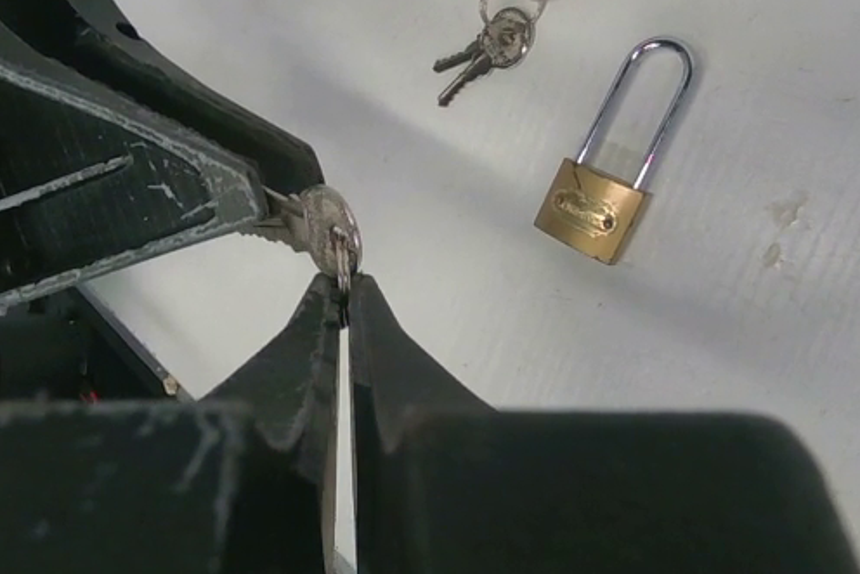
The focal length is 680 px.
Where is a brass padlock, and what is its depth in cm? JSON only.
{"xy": [590, 210], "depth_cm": 21.8}
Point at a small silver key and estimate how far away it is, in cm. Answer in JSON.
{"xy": [501, 42], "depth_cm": 25.2}
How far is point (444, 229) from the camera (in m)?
0.267
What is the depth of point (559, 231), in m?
0.225
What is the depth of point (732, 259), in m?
0.201
